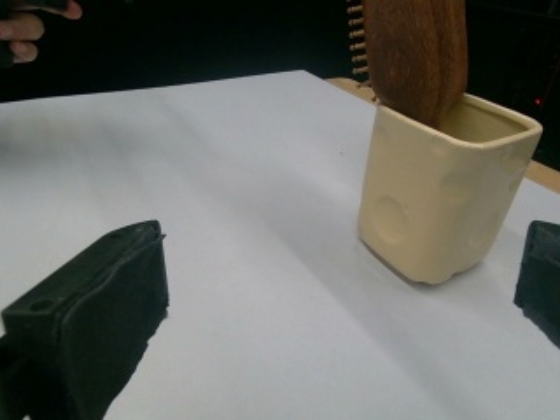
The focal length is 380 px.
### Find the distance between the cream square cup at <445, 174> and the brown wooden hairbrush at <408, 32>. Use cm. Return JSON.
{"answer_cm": 8.2}

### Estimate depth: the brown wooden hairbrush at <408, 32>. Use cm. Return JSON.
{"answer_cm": 21.1}

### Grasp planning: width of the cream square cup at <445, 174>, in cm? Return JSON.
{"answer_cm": 9.8}

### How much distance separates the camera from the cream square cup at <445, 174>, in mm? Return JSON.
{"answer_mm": 210}

